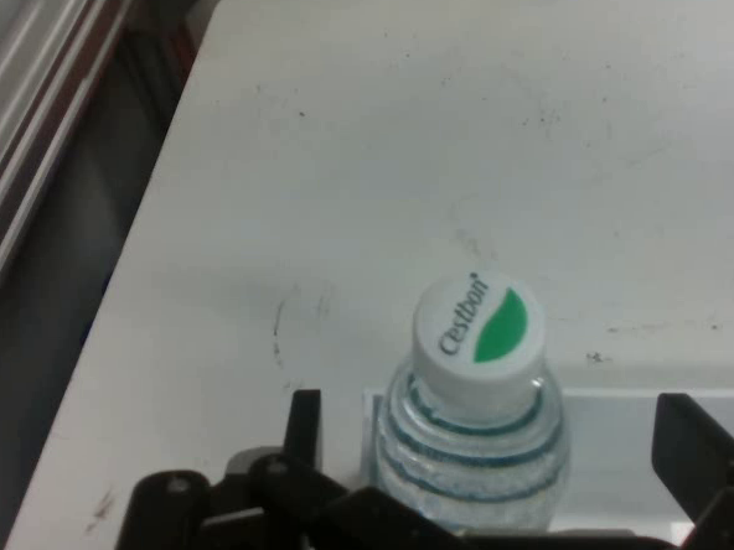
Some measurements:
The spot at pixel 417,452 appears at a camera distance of 22 centimeters.
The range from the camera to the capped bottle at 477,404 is 19 centimeters.
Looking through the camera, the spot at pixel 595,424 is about 30 centimeters away.
